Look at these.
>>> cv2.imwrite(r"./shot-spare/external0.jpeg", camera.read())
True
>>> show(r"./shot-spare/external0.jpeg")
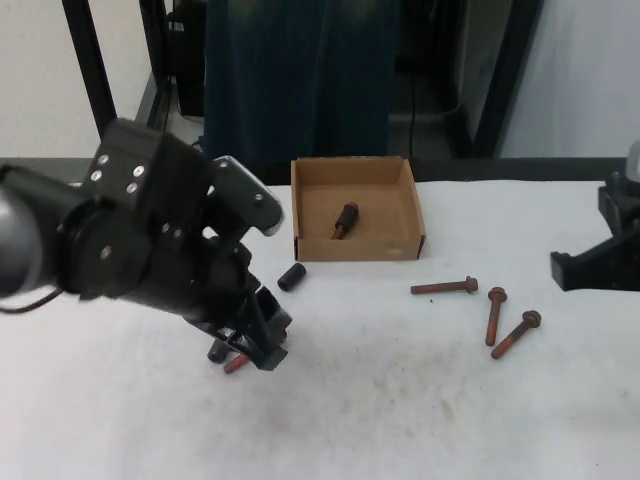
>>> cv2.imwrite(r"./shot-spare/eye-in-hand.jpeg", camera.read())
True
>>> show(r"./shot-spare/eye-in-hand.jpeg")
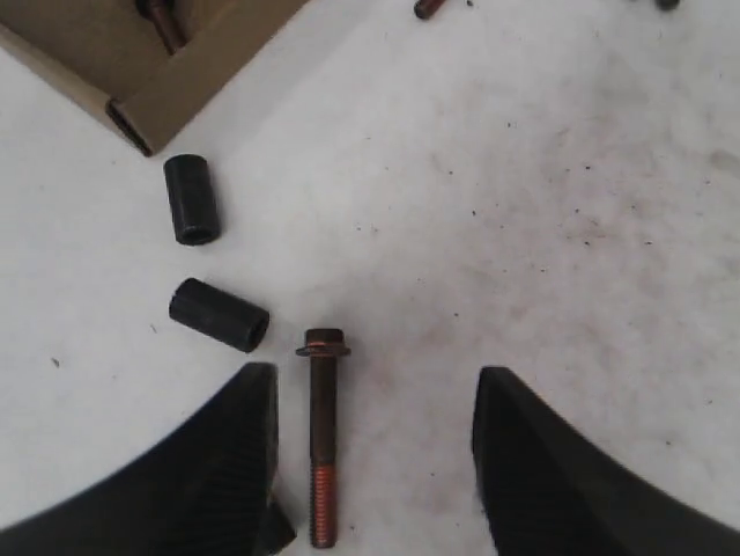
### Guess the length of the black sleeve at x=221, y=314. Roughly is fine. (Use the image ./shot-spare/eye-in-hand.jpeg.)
About 4 cm.

